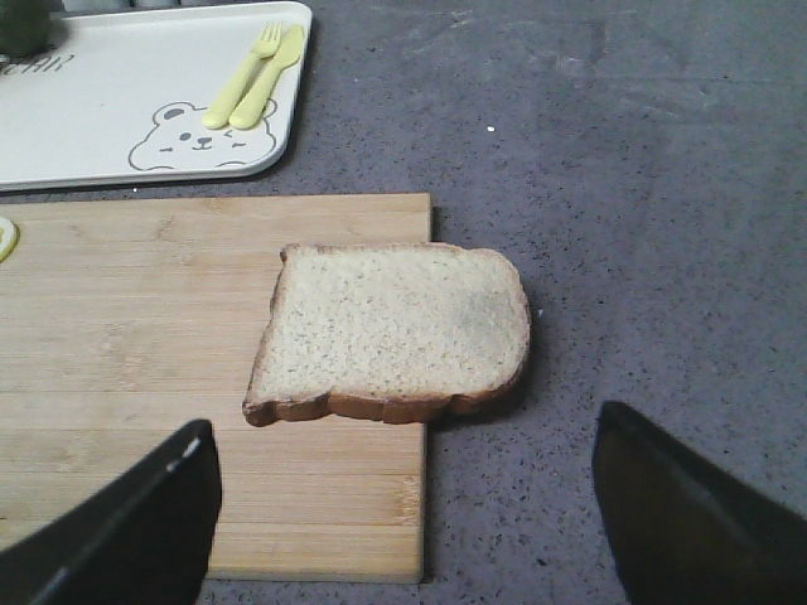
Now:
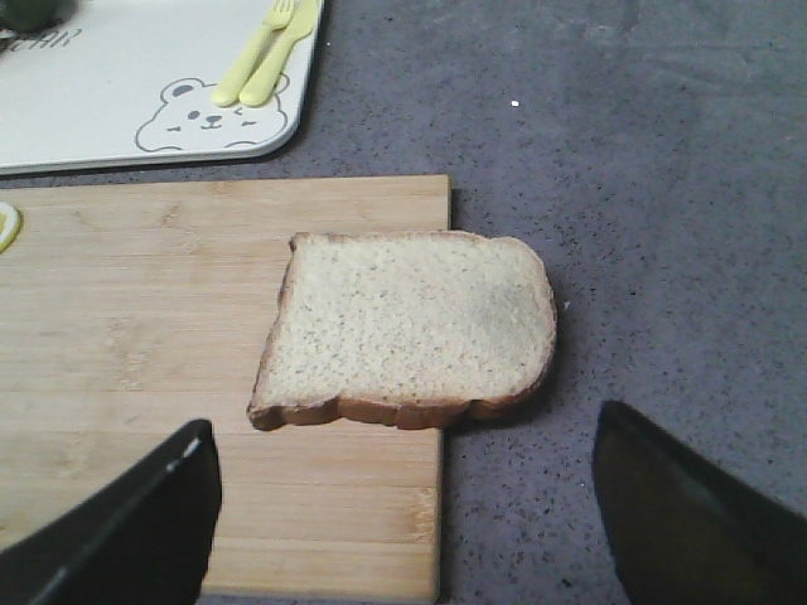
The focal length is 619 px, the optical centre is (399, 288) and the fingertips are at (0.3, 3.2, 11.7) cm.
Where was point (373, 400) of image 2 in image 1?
[362, 395]
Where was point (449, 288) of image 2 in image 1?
[431, 294]
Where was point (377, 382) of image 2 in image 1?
[365, 379]
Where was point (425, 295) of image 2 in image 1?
[409, 301]
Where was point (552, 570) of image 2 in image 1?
[528, 551]
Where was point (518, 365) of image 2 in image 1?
[496, 364]
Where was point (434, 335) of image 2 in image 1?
[417, 337]
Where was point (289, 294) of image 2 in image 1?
[281, 300]
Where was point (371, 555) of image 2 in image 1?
[359, 537]
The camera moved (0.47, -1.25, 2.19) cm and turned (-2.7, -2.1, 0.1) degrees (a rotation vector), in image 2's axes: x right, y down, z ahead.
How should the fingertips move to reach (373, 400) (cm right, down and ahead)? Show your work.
Same point in image 1: (362, 395)
Lens distortion: small
With the camera's turn undone = (362, 395) rotated by (2.7, 2.1, -0.1) degrees = (385, 365)
Shift in y = 365 − 400 = -35 px
Pixels from centre = 365 − 288 = 77 px
Depth = (focal length × move down − pixels from centre × move ahead) / shift = (619 × (-1.25) − 77 × 2.19) / (-35) = (-773.75 − 168.63) / (-35) = -942.38 / (-35) = 26.9 cm
Right of the camera = (x − centre x) × depth / focal length = (373 − 399) × 26.9 / 619 = -1.1 cm
Down from the camera = (y − centre y) × depth / focal length = (400 − 288) × 26.9 / 619 = 4.9 cm
From the fingertips = (right, down, depth) − fingertips = (-1.1, 4.9, 26.9) − (0.3, 3.2, 11.7) = (-1.4, 1.7, 15.2) cm
Would the fingertips close on that exact spot? no
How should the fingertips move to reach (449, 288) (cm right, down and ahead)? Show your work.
Same point in image 1: (431, 294)
Lens distortion: small
With the camera's turn undone = (431, 294) rotated by (2.7, 2.1, -0.1) degrees = (454, 265)
Shift in y = 265 − 288 = -23 px
Pixels from centre = 265 − 288 = -23 px
Depth = (focal length × move down − pixels from centre × move ahead) / shift = (619 × (-1.25) − (-23) × 2.19) / (-23) = (-773.75 − (-50.37)) / (-23) = -723.38 / (-23) = 31.5 cm
Right of the camera = (x − centre x) × depth / focal length = (449 − 399) × 31.5 / 619 = 2.5 cm
Down from the camera = (y − centre y) × depth / focal length = (288 − 288) × 31.5 / 619 = 0.0 cm
From the fingertips = (right, down, depth) − fingertips = (2.5, 0.0, 31.5) − (0.3, 3.2, 11.7) = (2.2, -3.2, 19.8) cm
Would the fingertips close on that exact spot? no
